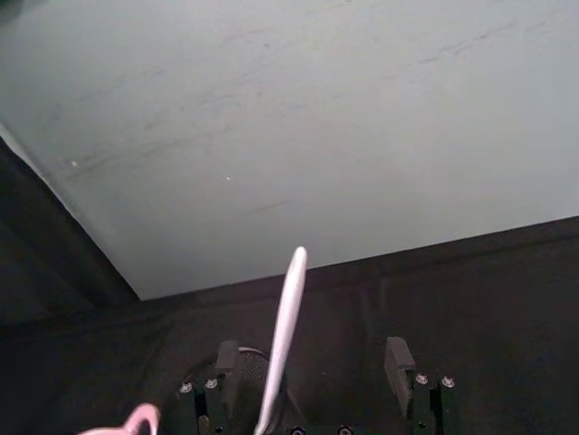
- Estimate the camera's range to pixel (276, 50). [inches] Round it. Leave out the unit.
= 25
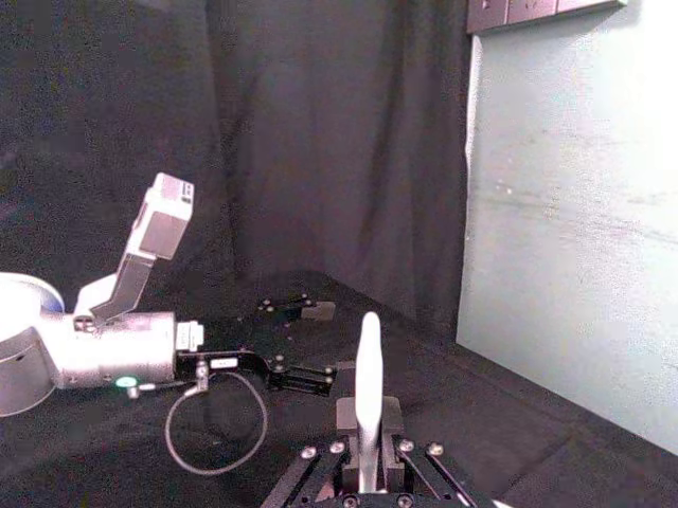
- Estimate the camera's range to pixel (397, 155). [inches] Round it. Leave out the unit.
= 34
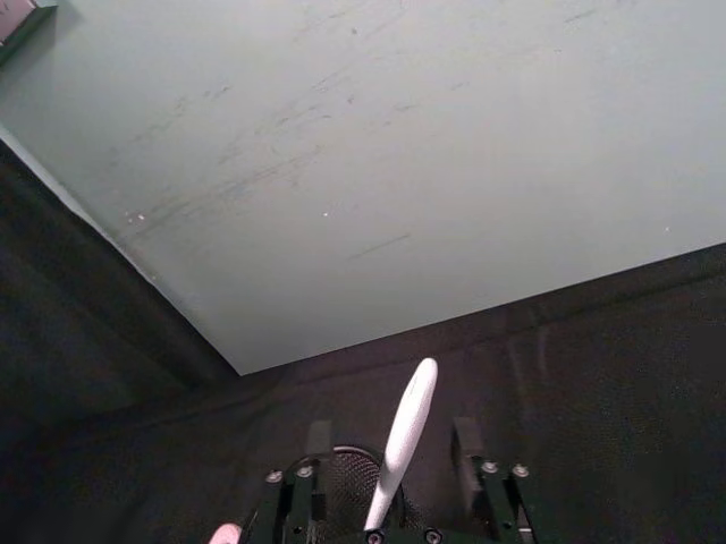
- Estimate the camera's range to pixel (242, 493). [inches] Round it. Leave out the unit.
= 15
